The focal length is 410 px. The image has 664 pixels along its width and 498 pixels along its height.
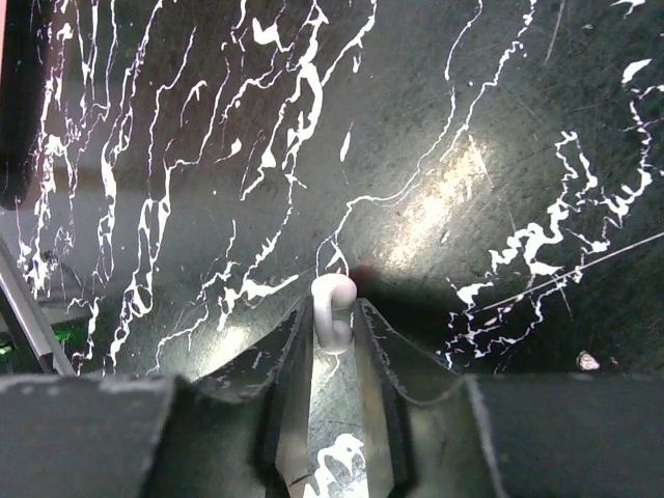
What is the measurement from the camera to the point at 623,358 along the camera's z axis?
0.348 ft

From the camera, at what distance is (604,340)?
108 millimetres

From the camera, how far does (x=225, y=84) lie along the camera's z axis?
181 mm

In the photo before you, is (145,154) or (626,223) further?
(145,154)

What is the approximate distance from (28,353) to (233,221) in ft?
1.036

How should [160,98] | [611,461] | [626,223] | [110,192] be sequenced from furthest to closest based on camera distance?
[110,192] → [160,98] → [626,223] → [611,461]

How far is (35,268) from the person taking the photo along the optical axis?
13.79 inches

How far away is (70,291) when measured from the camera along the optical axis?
1.025 ft

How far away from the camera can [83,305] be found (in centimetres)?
30.2

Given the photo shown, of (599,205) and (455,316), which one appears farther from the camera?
(455,316)

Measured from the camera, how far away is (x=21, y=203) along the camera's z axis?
0.350 metres

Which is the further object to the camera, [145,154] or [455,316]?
[145,154]

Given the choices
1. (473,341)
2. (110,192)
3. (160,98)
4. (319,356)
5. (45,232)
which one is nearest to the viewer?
(473,341)

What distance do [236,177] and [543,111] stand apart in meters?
0.127

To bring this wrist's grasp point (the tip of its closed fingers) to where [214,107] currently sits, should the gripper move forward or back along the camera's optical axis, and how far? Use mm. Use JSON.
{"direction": "forward", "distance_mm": 38}

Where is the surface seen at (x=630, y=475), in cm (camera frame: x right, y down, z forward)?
(2.1, 1.6, 2.9)

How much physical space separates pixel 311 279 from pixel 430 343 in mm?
54

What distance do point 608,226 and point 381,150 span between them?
0.071m

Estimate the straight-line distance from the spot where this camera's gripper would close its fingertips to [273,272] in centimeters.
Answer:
4.0

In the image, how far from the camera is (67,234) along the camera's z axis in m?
0.301

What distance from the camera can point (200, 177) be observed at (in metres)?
0.199

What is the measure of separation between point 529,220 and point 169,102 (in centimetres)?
18.1

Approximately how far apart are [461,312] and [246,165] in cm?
11.0

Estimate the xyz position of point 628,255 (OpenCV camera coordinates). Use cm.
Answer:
(7.5, 0.1, 10.3)

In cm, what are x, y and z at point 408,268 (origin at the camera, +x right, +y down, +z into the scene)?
(2.5, 0.5, 14.0)

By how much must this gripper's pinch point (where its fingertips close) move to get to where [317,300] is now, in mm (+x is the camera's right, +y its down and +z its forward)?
(-5, -3, -7)

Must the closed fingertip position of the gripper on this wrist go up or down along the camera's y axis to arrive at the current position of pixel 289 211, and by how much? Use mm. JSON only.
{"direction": "up", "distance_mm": 37}
